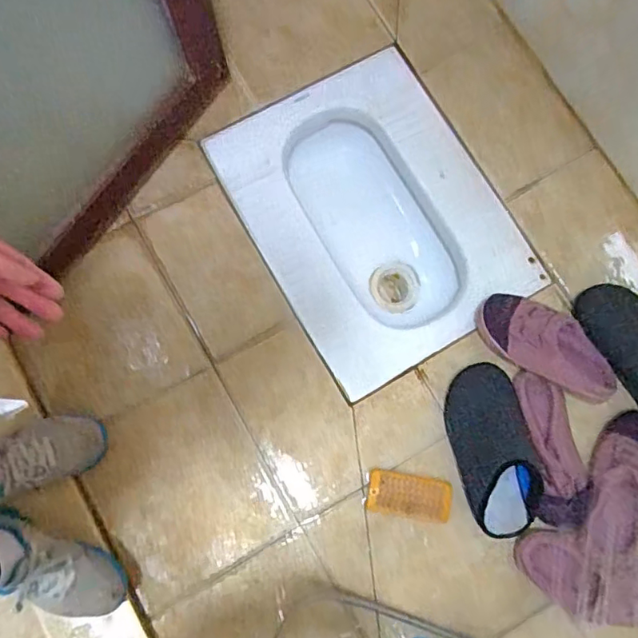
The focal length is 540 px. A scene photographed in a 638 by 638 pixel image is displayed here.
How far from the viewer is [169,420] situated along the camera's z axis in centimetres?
87.8

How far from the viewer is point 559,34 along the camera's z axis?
87.5cm

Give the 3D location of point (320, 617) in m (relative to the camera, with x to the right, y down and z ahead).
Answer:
(0.003, 0.463, 0.845)

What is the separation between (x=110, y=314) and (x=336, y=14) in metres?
0.673

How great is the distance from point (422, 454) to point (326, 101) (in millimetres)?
654

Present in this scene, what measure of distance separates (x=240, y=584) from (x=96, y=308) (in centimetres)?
50.8

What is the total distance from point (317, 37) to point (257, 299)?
1.660ft

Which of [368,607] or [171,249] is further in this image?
[171,249]

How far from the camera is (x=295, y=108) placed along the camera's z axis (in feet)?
3.290

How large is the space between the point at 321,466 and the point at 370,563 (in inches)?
6.60

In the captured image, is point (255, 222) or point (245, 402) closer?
point (245, 402)

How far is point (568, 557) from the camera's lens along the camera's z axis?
82.9 centimetres

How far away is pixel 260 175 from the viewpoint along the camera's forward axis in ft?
3.242

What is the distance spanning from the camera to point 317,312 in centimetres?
94.4

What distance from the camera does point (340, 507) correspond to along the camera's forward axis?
0.879m

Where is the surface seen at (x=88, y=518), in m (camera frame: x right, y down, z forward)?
(-0.346, 0.299, 0.818)

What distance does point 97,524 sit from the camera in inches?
32.32

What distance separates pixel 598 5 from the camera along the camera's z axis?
0.835m

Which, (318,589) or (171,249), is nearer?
(318,589)

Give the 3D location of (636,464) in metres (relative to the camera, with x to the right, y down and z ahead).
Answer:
(0.482, 0.220, 0.827)

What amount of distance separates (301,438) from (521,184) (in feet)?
1.924
